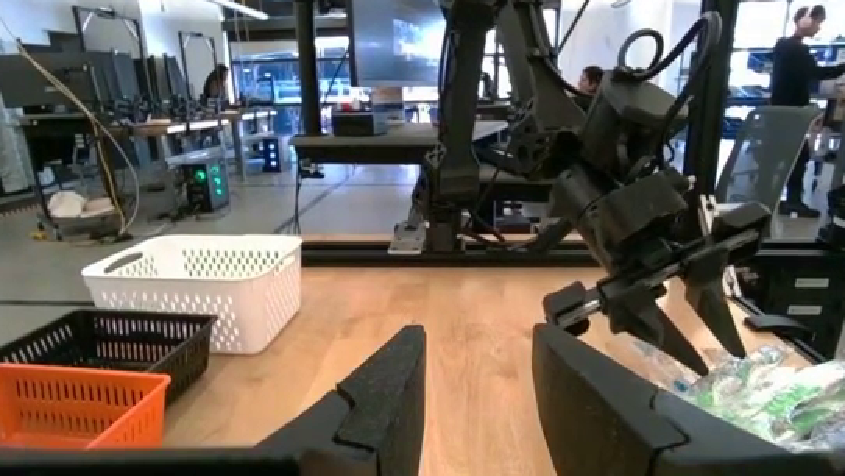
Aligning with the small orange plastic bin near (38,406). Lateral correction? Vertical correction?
Roughly 12.3 inches to the left and 7.4 inches down.
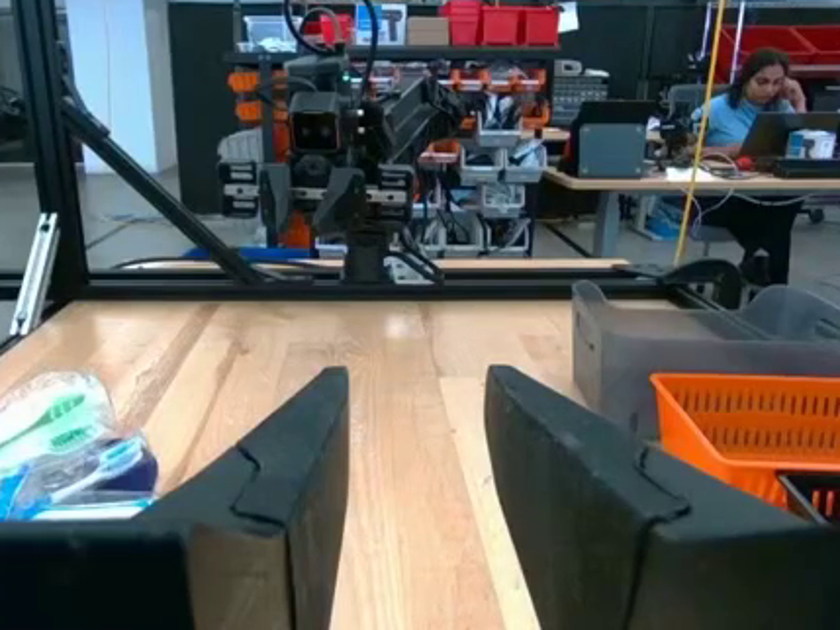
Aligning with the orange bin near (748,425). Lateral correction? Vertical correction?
Roughly 10.2 inches to the right and 7.4 inches down.
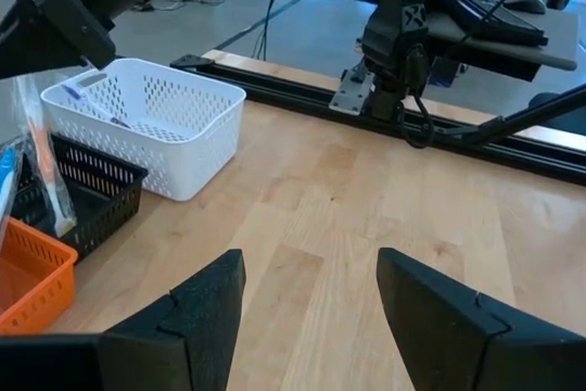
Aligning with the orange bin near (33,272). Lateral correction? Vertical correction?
Roughly 8.5 inches to the left and 4.0 inches down.
